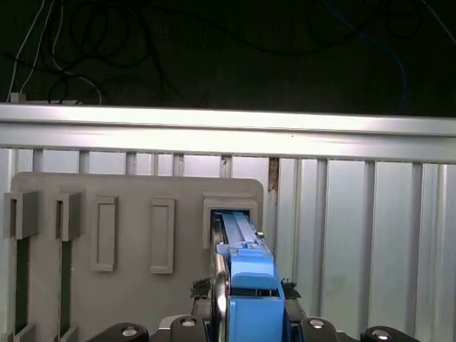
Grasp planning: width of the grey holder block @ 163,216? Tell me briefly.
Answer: Around 1.8 centimeters across.
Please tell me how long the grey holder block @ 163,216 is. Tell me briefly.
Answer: I'd put the grey holder block @ 163,216 at 5.9 centimeters.
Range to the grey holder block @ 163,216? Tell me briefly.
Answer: Maybe 27.2 centimeters.
